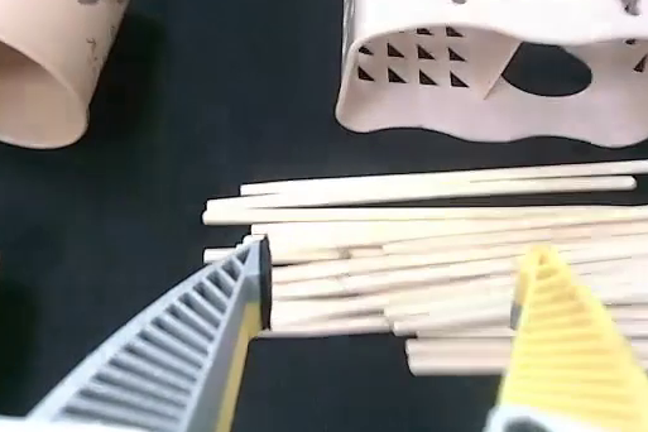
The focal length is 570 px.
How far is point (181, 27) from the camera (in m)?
0.295
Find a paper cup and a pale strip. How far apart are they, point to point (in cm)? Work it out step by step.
Paper cup: at (0, 68), depth ≈ 26.1 cm
Pale strip: at (576, 183), depth ≈ 25.9 cm
Difference in the image plane ≈ 26.4 cm
Depth difference = 26.1 - 25.9 = 0.2 cm
Total distance = sqrt(difference in the image plane^2 + depth difference^2) = sqrt(26.4^2 + 0.2^2) = 26.4 cm
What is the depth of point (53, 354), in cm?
22.2
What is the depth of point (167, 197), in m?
0.252
